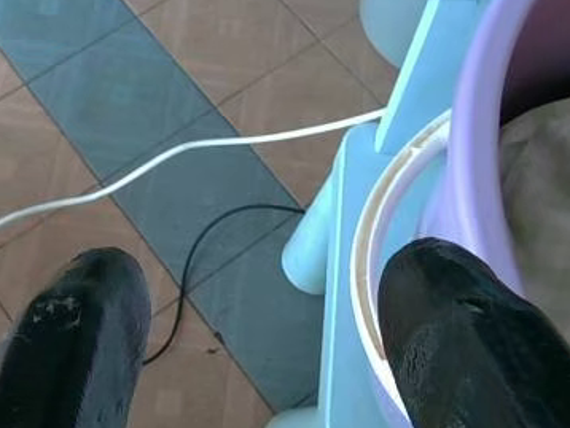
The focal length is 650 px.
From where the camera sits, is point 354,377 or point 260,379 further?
point 260,379

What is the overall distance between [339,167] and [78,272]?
0.505m

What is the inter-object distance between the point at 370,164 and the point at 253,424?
14.46 inches

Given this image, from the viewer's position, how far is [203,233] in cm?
84.6

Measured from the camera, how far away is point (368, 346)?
0.939ft

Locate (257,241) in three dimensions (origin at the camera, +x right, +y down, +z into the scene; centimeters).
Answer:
(-3.8, 3.6, 84.9)

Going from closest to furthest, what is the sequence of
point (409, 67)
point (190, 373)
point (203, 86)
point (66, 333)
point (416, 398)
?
1. point (66, 333)
2. point (416, 398)
3. point (409, 67)
4. point (190, 373)
5. point (203, 86)

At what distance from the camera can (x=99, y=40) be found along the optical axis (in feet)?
3.028

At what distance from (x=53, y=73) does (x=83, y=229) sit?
0.238m

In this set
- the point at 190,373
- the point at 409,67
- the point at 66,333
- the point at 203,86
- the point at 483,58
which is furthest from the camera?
the point at 203,86

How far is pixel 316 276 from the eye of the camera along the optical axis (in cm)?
76.9

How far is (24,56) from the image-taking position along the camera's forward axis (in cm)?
90.6

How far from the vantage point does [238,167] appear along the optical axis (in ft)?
2.895

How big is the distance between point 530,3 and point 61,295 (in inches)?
9.28

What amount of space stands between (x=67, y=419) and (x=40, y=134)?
88.0 centimetres

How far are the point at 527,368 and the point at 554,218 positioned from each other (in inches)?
10.00

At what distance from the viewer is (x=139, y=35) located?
932 millimetres

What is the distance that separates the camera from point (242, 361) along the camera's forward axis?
0.789m

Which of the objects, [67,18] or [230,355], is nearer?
[230,355]

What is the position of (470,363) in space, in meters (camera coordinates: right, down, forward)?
(0.020, 0.017, 0.073)

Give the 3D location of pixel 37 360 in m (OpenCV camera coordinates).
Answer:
(-0.025, 0.015, 0.063)

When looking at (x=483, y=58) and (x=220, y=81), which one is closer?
(x=483, y=58)

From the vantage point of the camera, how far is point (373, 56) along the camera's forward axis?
0.960m
